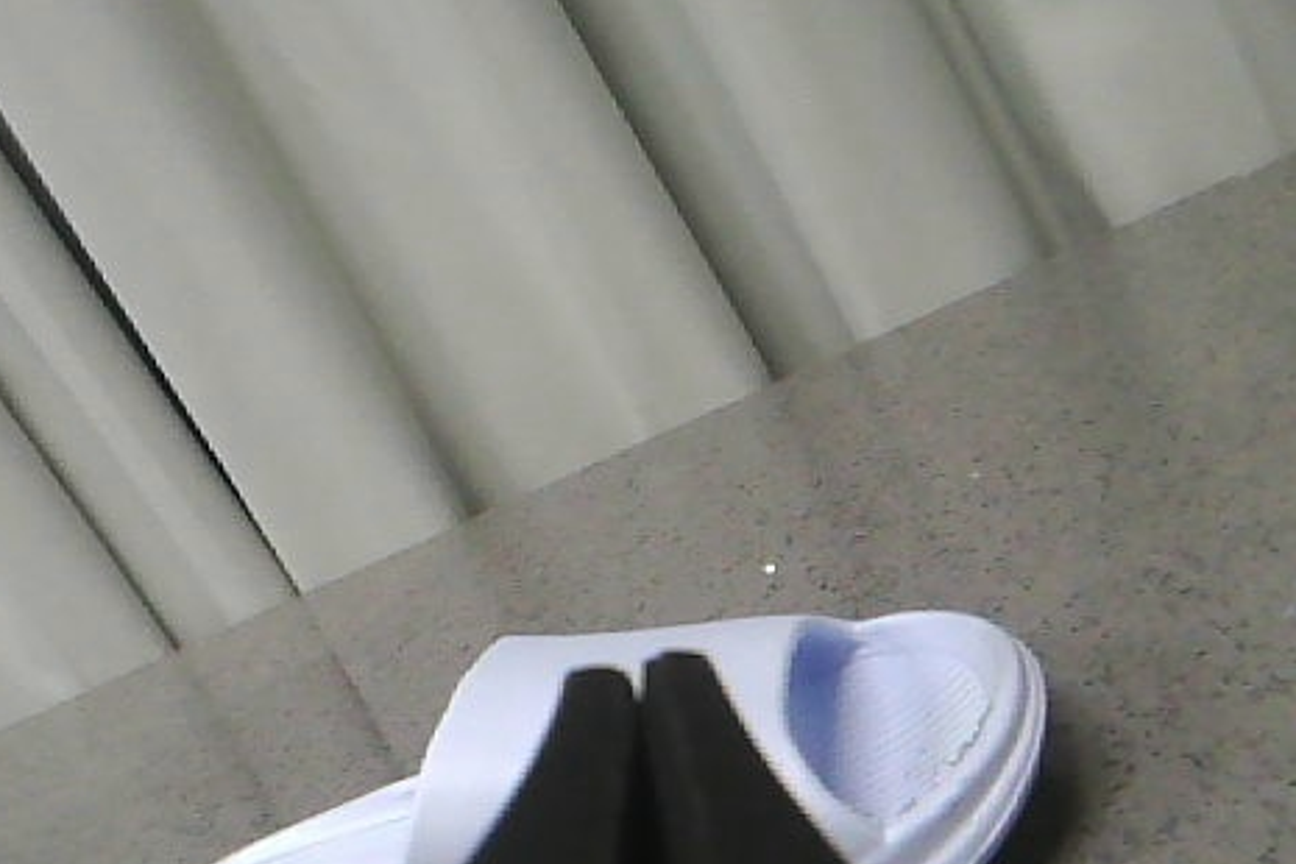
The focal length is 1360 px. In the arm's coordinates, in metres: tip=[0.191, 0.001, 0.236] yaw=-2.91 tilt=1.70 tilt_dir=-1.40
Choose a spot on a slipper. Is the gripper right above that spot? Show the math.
Slipper: at (896, 723)
Where the gripper would land: below the image
Error right in the image ≈ 0.012 m
Error up in the image ≈ 0.170 m
Image right, in the arm's axes = (cos(yaw), sin(yaw)) = (cos(-2.91), sin(-2.91)) = (-0.973, -0.230)
Image up, in the arm's axes = (-sin(yaw), cos(yaw)) = (0.230, -0.973)
Move = error right × image right + error up × image up = 0.012 × (-0.973, -0.230) + 0.170 × (0.230, -0.973) = (0.027, -0.168) m
Goal = tip + move = (0.191, 0.001) + (0.027, -0.168) = (0.218, -0.167) m
Distance to move = √(0.027² + (-0.168)²) = 0.170 m
Lined up (within 0.02 m)? 0.170 ≥ 0.02, so no
